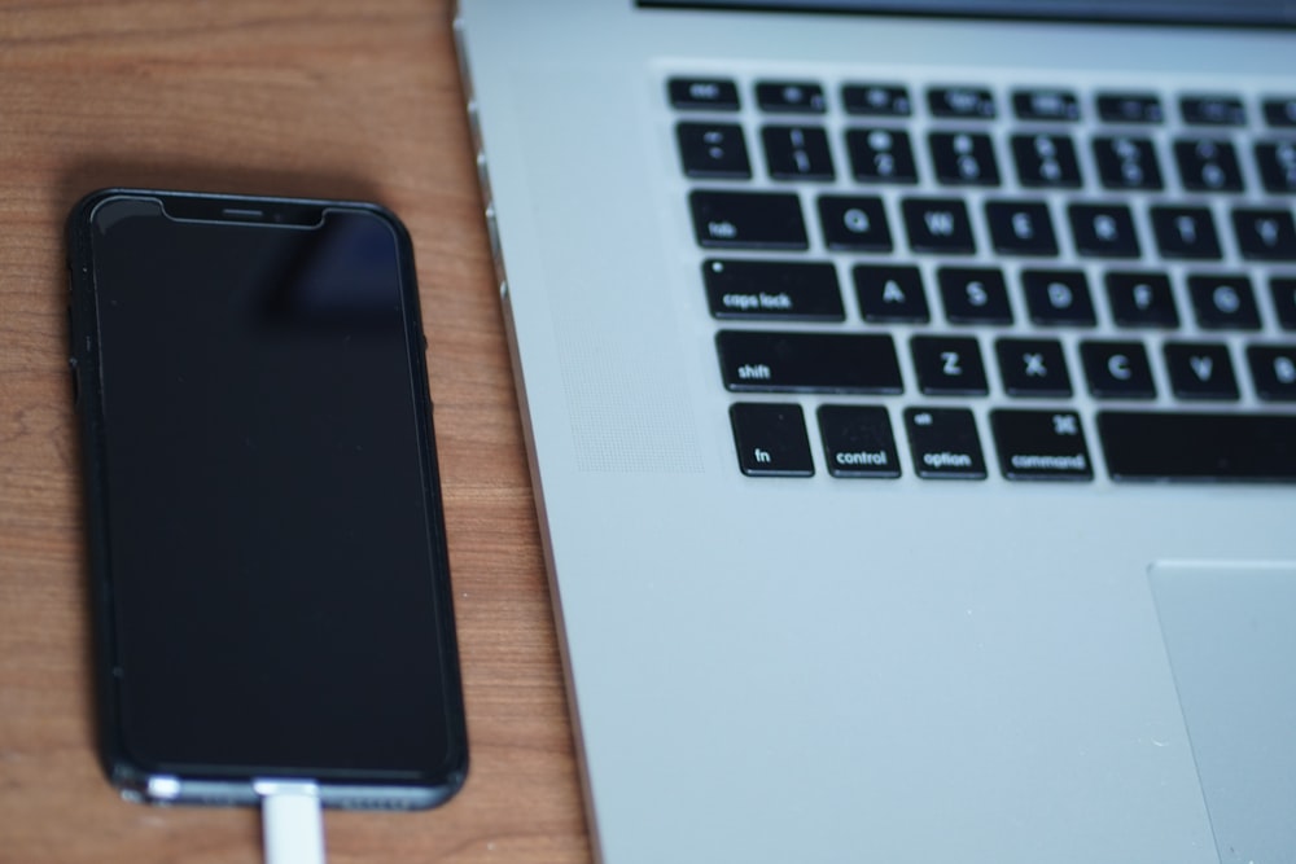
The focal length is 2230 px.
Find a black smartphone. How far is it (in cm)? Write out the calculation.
Pixel: (261, 500)
Opposite edges: (209, 194), (323, 801)
Size in pixels = sqrt((323 - 209)^2 + (801 - 194)^2) = 618 px
Physical size: about 13.1 cm
Depth = focal length * physical size / size in pixels = 2230 * 13.1 / 618 = 47.3 cm
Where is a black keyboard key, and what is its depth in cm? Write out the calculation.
Pixel: (808, 362)
Opposite edges: (719, 358), (898, 367)
Size in pixels = sqrt((898 - 719)^2 + (367 - 358)^2) = 179 px
Physical size: about 4.2 cm
Depth = focal length * physical size / size in pixels = 2230 * 4.2 / 179 = 52.3 cm
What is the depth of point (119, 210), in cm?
49.6
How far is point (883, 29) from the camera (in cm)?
58.0
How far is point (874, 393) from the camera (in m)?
0.518
